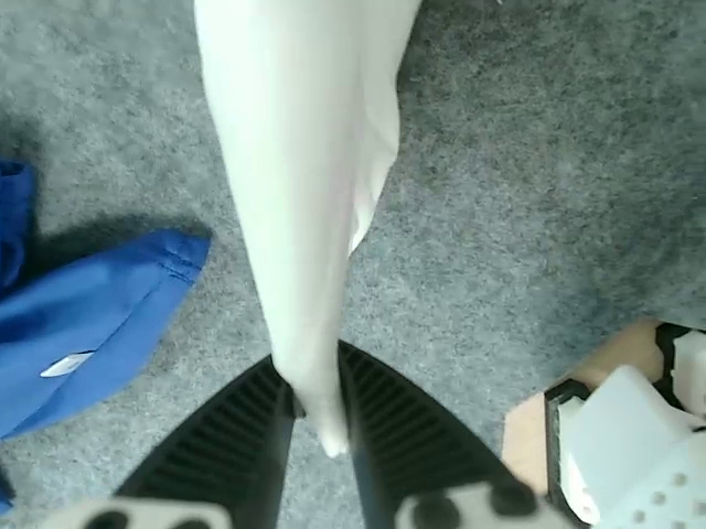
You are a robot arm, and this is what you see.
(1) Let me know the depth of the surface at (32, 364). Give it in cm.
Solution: 19.0 centimeters
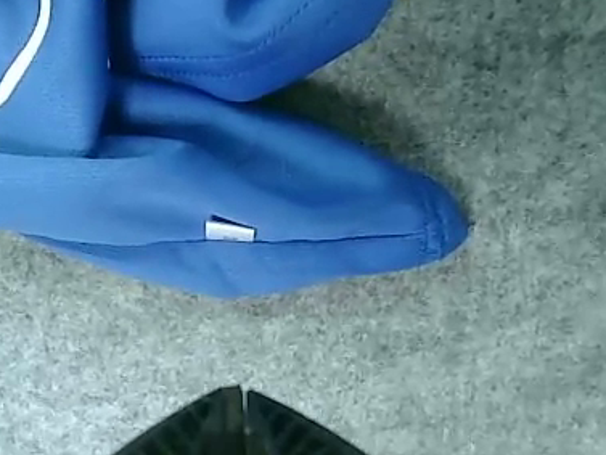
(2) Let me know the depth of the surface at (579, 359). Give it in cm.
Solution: 23.1 centimeters
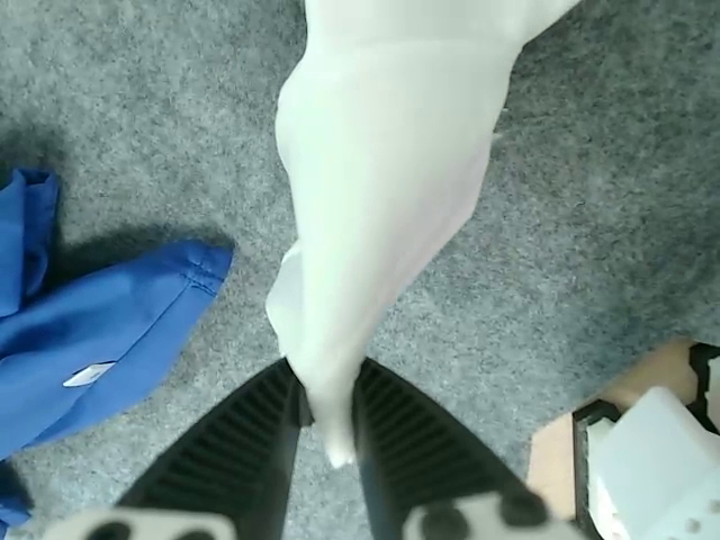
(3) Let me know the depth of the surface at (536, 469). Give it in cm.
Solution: 23.6 centimeters
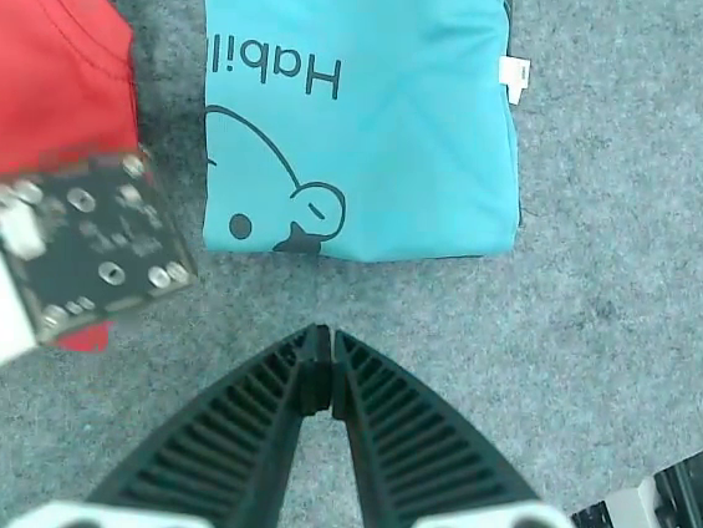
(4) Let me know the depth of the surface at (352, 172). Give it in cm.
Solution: 26.0 centimeters
